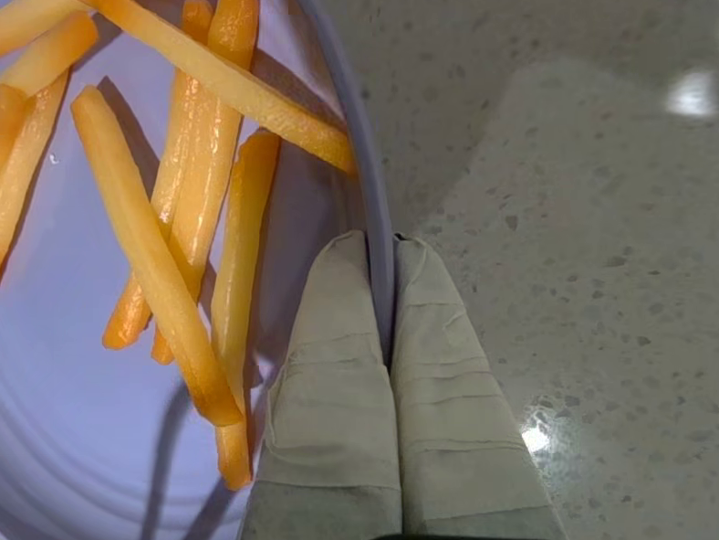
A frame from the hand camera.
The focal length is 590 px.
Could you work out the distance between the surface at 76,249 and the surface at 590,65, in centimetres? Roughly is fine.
Roughly 17 centimeters.
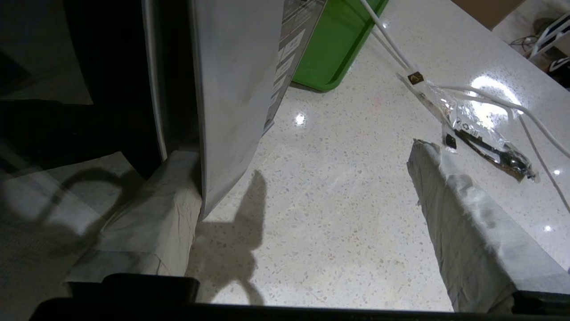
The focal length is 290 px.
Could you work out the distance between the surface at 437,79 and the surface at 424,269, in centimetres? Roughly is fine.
Roughly 25 centimeters.
